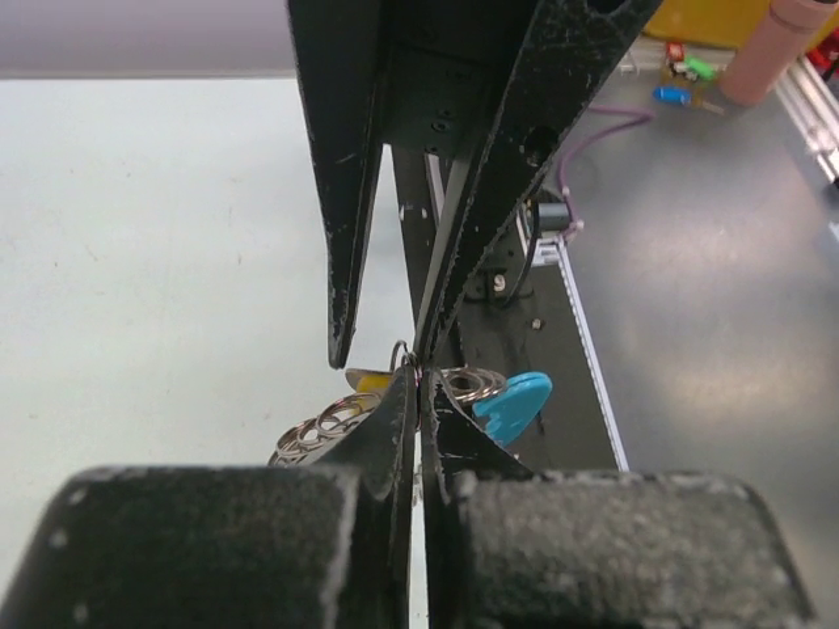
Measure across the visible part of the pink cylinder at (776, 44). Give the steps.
True size ≈ 6.0 cm
Edge pixels: (756, 28), (795, 58)
Size in the image = √((795 − 756)² + (58 − 28)²) = 49 px
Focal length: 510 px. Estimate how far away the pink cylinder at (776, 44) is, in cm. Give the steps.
Depth = focal length × true size ÷ size in the image = 510 × 6.0 ÷ 49 = 62.4 cm
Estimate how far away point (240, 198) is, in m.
0.54
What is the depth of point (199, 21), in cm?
62.3
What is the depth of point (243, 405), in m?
0.44
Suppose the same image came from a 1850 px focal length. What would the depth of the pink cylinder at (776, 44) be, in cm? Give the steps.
Depth = focal length × true size ÷ size in the image = 1850 × 6.0 ÷ 49 = 226.5 cm
